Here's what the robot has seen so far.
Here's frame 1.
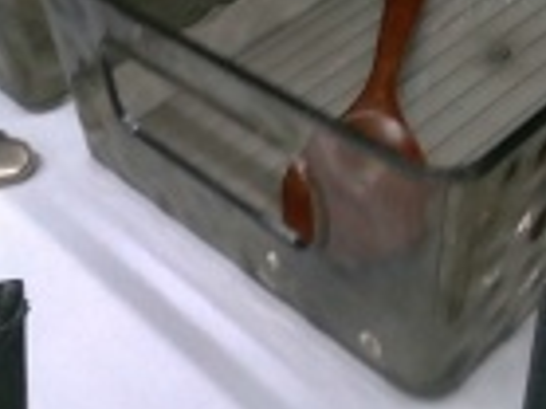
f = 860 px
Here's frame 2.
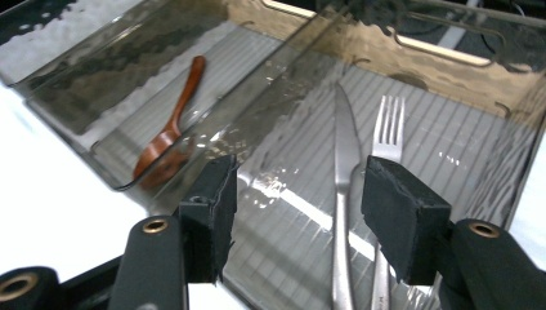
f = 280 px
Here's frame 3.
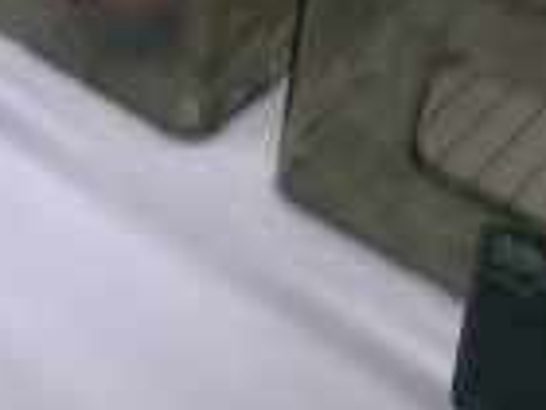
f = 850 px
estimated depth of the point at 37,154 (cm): 22.6
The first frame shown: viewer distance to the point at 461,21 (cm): 32.6
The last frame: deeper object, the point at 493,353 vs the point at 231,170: point at 231,170
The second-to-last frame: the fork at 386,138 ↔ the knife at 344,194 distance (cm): 6.5
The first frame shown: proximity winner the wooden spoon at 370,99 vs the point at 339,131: point at 339,131
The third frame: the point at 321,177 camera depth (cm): 21.3
